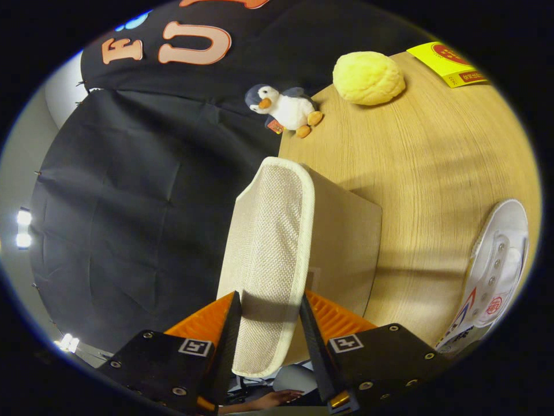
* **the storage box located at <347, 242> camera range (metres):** 0.194
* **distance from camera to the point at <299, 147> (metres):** 0.524
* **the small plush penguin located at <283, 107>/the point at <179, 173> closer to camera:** small plush penguin located at <283, 107>
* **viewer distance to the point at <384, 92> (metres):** 0.242
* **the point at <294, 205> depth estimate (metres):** 0.139
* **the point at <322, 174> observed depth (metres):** 0.421
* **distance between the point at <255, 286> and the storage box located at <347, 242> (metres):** 0.116
